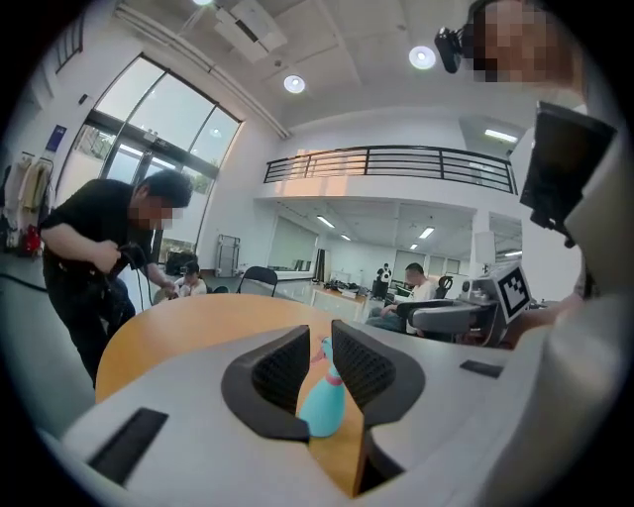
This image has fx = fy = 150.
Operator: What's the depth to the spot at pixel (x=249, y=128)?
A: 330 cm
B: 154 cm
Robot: A: 330 cm
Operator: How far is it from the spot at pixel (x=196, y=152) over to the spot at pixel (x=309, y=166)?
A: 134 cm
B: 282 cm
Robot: B: 282 cm
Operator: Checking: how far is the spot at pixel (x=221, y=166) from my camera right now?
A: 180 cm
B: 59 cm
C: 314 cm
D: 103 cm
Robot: C: 314 cm
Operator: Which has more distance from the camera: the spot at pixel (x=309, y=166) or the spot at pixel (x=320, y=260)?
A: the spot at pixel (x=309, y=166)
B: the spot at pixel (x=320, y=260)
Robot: B: the spot at pixel (x=320, y=260)
